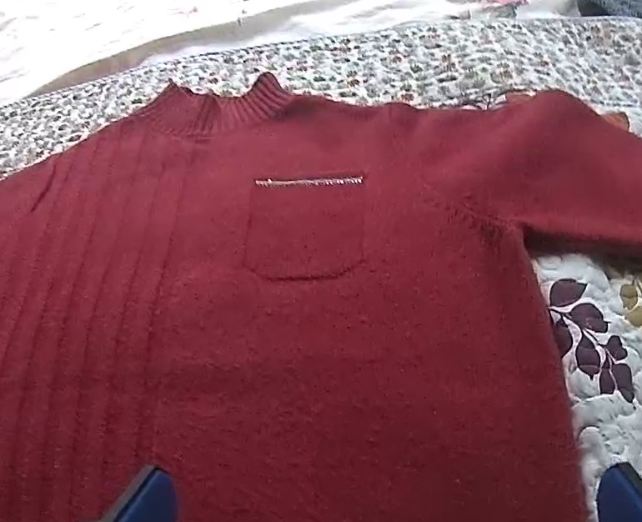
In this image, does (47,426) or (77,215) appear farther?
(77,215)

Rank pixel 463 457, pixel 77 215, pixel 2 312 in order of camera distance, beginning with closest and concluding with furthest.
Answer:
1. pixel 463 457
2. pixel 2 312
3. pixel 77 215

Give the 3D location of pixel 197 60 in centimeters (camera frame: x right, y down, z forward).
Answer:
(-15.1, -23.9, 56.6)

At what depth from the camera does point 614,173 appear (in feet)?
1.174

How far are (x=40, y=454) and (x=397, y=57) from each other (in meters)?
0.492

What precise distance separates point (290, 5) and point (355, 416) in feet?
1.805

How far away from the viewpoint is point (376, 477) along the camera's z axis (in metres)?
0.257

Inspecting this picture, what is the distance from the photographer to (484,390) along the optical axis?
278 millimetres

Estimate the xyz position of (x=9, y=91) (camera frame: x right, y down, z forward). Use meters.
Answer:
(-0.458, -0.259, 0.620)

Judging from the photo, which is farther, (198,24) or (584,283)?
(198,24)

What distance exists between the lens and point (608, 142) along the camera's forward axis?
1.227 feet

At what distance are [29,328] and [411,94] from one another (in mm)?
396

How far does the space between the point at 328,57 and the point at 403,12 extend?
0.132 meters

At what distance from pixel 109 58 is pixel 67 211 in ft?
0.957

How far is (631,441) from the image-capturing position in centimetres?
23.7

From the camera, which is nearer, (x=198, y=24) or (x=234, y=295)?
(x=234, y=295)

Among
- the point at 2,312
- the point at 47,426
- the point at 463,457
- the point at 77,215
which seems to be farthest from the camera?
the point at 77,215

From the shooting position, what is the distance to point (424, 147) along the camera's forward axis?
41.5 centimetres

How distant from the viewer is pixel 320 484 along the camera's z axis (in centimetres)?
25.7

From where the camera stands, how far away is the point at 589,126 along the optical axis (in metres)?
0.378

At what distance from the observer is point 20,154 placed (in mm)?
503

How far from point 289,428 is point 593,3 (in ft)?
2.035

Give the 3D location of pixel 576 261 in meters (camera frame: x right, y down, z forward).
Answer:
(0.172, -0.003, 0.317)
